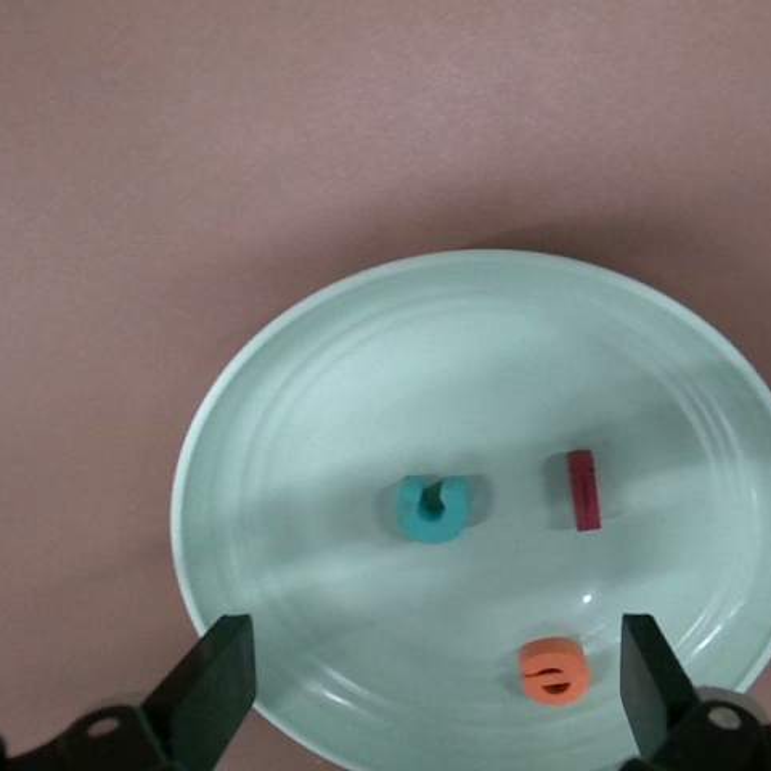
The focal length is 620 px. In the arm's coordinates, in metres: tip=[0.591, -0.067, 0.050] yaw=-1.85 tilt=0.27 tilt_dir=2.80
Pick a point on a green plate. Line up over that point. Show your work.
Green plate: pixel (305, 403)
Going straight down, the gripper lands at: (449, 534)
Error right in the picture ~ -0.042 m
Error up in the picture ~ 0.046 m
Picture right, in the arm's axes = (cos(yaw), sin(yaw)) = (cos(-1.85), sin(-1.85)) = (-0.276, -0.961)
Picture up, in the arm's axes = (-sin(yaw), cos(yaw)) = (0.961, -0.276)
Move = error right * picture right + error up * picture up = -0.042 * (-0.276, -0.961) + 0.046 * (0.961, -0.276) = (0.056, 0.028) m
Target = tip + move = (0.591, -0.067) + (0.056, 0.028) = (0.647, -0.039) m
Length of the move = sqrt(0.056**2 + 0.028**2) = 0.063 m
Already lined up (within 0.02 m)? 0.063 >= 0.02, so no
